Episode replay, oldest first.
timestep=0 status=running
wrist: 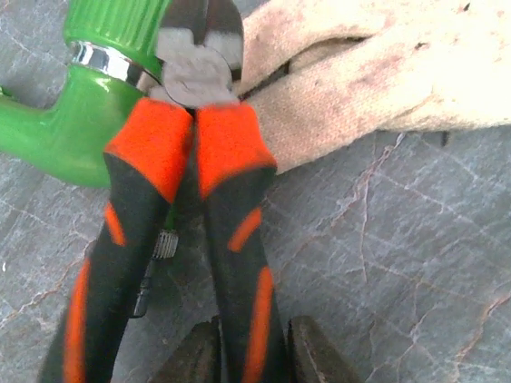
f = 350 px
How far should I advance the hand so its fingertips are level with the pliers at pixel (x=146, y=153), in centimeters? 0.6 cm.
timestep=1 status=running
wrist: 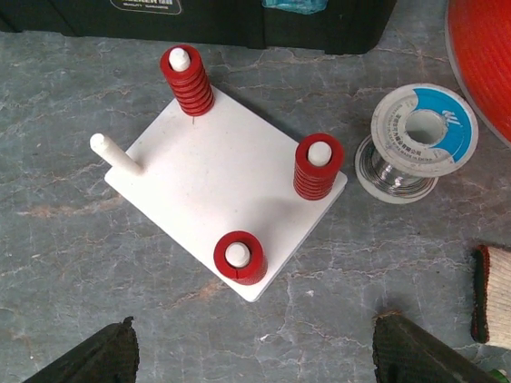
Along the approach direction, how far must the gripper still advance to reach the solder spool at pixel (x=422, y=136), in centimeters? 15.4 cm.
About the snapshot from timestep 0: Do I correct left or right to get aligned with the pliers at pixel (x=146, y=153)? Left.
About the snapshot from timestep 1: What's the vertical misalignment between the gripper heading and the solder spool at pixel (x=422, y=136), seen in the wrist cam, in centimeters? 1.7 cm up.
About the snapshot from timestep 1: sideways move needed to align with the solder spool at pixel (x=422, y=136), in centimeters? 11.1 cm right.
